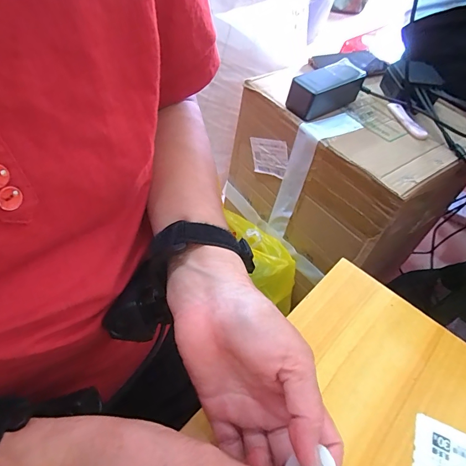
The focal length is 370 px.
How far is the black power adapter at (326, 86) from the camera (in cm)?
59.6
